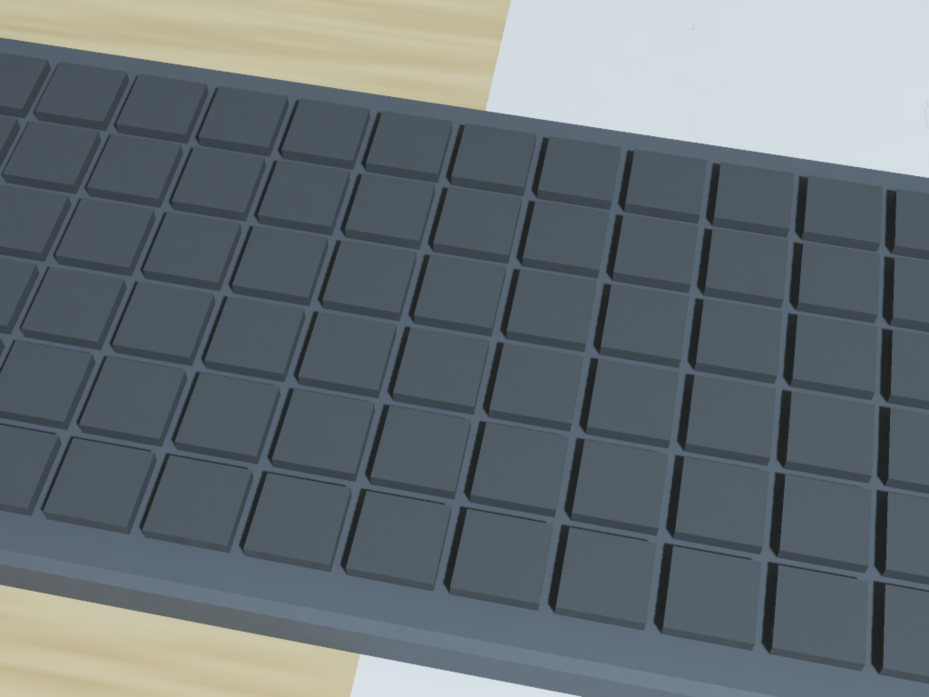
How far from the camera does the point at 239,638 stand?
0.856ft

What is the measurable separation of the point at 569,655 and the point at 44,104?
171 millimetres

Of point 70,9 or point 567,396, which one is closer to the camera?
point 567,396

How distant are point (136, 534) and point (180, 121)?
0.10m

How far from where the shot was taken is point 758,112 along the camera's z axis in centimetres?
34.0

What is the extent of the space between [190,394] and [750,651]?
11.6 cm

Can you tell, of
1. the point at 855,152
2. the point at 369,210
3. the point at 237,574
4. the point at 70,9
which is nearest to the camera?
the point at 237,574

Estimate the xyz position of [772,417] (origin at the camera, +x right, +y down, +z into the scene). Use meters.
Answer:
(0.059, 0.013, 0.270)

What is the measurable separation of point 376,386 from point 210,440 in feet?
0.11

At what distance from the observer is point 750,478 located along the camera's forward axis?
0.26 metres

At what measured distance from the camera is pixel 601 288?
29.1cm

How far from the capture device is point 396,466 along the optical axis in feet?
0.86

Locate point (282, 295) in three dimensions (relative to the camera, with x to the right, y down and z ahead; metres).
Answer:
(-0.037, -0.011, 0.286)

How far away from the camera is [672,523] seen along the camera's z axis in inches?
10.24

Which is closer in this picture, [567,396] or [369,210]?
[567,396]

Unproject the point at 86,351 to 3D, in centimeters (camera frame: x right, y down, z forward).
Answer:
(-7.6, 0.1, 28.0)

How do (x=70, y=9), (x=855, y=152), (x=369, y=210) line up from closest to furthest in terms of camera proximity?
1. (x=369, y=210)
2. (x=855, y=152)
3. (x=70, y=9)

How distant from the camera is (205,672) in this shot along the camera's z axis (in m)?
0.26

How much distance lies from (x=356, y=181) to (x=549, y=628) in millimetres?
111

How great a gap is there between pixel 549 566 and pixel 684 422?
1.62 inches

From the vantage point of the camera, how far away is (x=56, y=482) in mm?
260

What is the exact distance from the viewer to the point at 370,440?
269 mm
